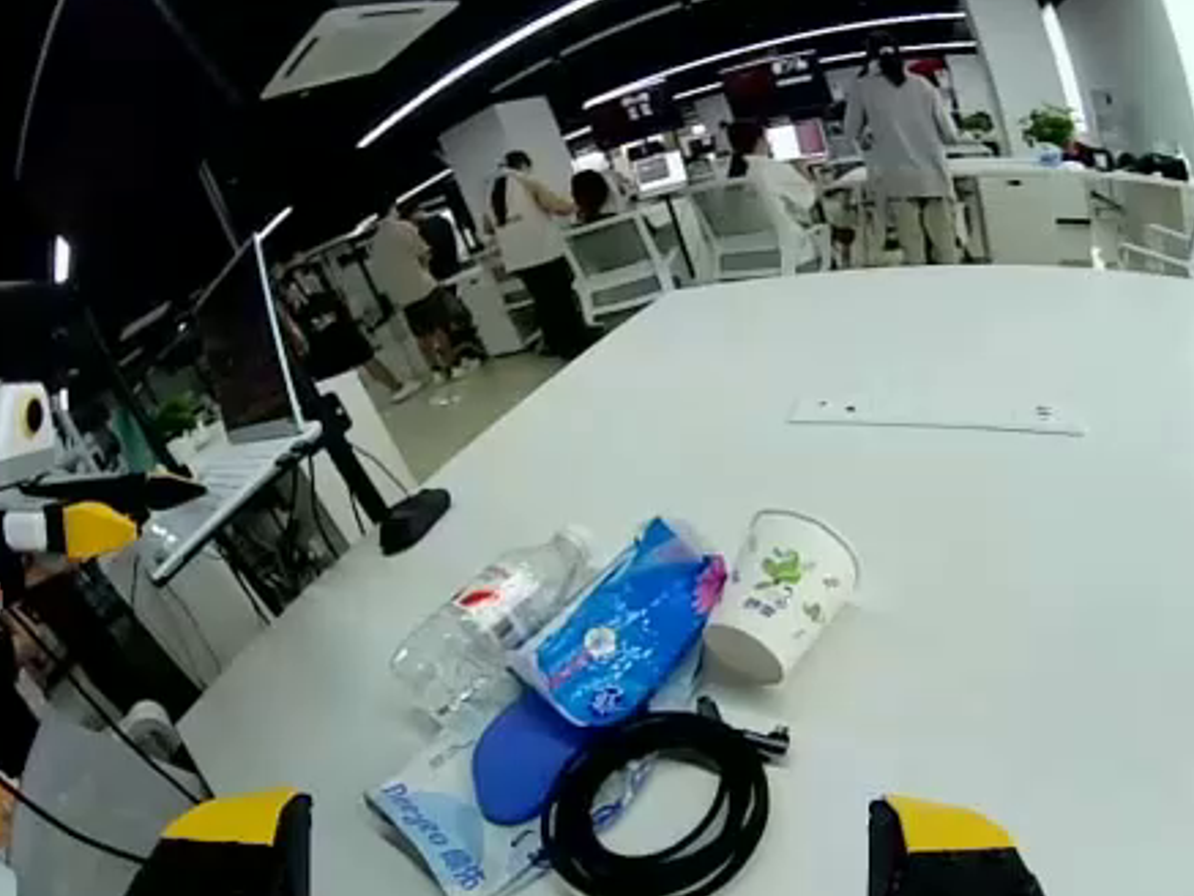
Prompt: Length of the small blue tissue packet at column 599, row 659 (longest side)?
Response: It's 5.2 inches long.

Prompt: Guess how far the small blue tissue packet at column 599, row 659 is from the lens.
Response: 13.1 inches.

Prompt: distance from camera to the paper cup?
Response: It's roughly 11.6 inches from the lens.

